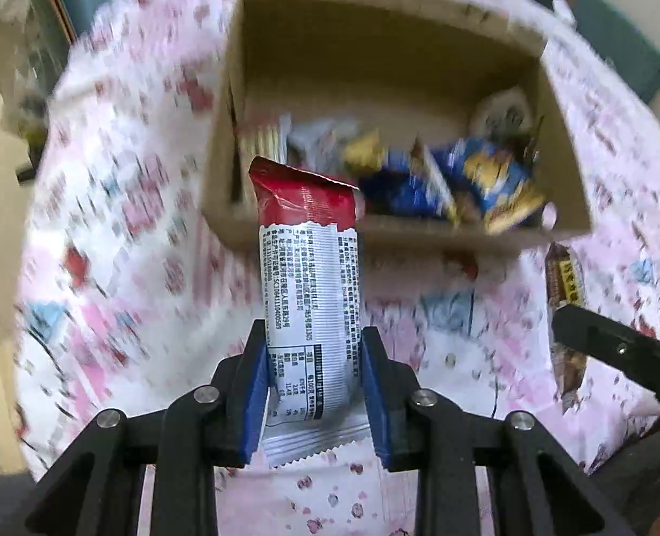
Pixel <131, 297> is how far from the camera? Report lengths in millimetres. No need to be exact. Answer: 213 mm
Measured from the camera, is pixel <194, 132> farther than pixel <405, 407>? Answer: yes
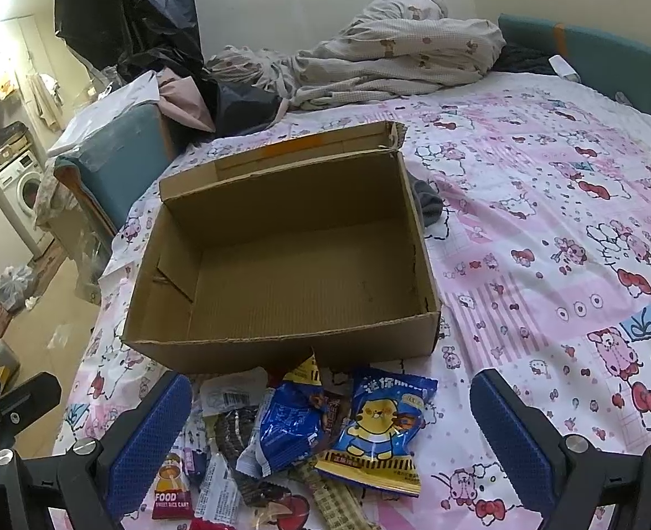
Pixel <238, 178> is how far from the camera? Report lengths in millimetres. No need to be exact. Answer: 358 mm
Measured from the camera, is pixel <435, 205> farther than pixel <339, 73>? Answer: no
